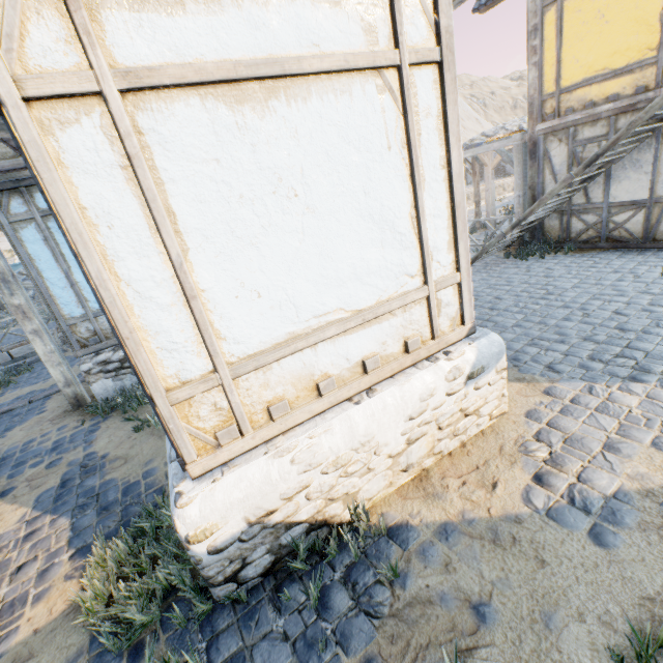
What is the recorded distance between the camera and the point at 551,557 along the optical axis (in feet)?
7.70

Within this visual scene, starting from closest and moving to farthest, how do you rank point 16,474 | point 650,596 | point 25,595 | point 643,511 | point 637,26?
1. point 650,596
2. point 643,511
3. point 25,595
4. point 16,474
5. point 637,26

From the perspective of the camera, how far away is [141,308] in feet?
6.77

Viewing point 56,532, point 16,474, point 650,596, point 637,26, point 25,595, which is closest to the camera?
point 650,596

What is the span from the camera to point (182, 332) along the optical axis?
7.25 ft

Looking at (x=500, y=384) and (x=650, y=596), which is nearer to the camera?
(x=650, y=596)

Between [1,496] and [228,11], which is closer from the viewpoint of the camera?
[228,11]

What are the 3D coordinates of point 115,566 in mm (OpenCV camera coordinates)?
(-1927, 2093, 2957)

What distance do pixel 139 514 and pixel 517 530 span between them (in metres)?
3.71

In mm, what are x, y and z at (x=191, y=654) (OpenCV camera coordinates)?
(-978, 2249, 2311)

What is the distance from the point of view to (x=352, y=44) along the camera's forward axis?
7.50ft

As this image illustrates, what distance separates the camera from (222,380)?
2375mm

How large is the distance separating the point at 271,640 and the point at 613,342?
5189 millimetres

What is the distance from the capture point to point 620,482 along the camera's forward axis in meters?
2.73

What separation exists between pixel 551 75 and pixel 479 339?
26.9ft

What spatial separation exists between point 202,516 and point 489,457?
2.62 metres

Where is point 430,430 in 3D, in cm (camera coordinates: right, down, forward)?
(96, 96, 320)

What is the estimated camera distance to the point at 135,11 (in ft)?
5.69

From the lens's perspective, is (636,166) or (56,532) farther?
(636,166)

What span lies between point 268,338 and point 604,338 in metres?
4.81

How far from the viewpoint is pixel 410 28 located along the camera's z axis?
2.45 meters

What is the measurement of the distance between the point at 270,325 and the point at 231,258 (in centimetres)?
56

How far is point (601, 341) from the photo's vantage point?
4598 mm
